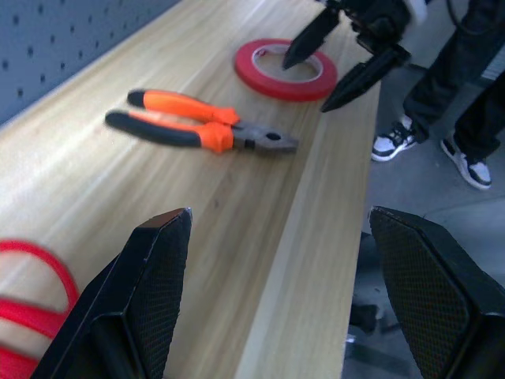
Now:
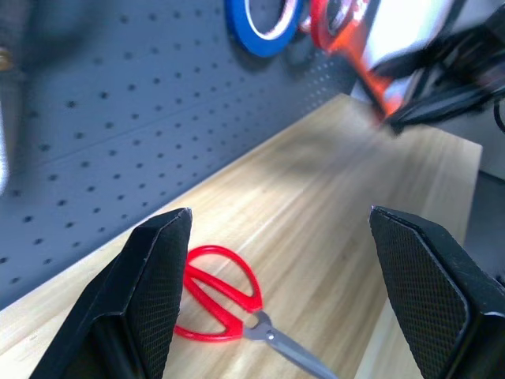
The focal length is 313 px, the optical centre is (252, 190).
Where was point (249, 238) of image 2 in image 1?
[67, 215]
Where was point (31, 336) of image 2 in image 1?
out of view
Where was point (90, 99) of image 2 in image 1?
out of view
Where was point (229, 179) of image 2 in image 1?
[39, 129]
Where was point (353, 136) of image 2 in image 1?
[229, 33]
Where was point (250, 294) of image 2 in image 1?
[66, 308]
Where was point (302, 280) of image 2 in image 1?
hidden
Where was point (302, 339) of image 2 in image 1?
hidden
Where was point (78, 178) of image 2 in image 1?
out of view
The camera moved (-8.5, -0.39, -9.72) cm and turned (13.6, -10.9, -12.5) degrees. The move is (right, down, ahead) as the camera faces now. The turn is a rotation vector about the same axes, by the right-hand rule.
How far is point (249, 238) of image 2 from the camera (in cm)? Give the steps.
In image 1: (67, 215)
Lens distortion: small
Without the rotation = (67, 215) rotated by (-13.6, 10.9, 12.5) degrees = (127, 253)
Disparity in x = 127 - 249 = -122 px
Pixels from centre = 127 - 252 = -125 px
Depth = (focal length * move right - pixels from centre * move ahead) / disparity = (313 * (-8.5) - (-125) * (-9.72)) / (-122) = (-2660.5 - 1215) / (-122) = -3875.5 / (-122) = 31.8 cm
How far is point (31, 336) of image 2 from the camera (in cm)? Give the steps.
In image 1: out of view, so can't triangulate
Depth: about 21.4 cm
